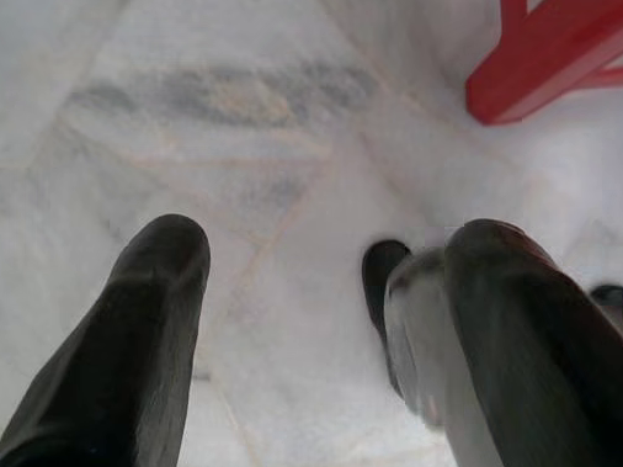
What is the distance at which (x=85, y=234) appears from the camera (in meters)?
0.635

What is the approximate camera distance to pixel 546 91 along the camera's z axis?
0.512 metres

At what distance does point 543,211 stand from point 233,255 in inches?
15.28

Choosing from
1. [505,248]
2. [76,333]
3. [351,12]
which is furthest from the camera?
[351,12]

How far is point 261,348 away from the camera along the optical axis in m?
0.634

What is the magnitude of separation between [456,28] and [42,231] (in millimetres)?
588

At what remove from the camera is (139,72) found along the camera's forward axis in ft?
2.052

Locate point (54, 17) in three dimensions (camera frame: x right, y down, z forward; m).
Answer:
(-0.333, -0.279, 0.622)

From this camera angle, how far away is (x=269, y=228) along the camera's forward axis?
631 mm

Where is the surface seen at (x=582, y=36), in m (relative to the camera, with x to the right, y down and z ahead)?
(0.220, -0.160, 0.409)

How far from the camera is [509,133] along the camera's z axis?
61.7cm

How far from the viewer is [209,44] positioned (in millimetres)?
623

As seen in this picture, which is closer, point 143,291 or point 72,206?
point 143,291

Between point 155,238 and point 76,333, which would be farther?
point 155,238

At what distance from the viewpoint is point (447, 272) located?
0.102 metres

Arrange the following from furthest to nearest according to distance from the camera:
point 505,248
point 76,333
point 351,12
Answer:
1. point 351,12
2. point 505,248
3. point 76,333

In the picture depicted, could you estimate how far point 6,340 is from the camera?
640 millimetres

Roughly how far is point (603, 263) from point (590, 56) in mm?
296

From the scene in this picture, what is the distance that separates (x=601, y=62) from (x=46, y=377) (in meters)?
0.507

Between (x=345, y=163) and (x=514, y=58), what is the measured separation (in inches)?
8.70

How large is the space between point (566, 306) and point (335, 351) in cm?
58.0

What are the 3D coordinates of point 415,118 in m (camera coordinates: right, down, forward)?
(0.128, -0.142, 0.620)
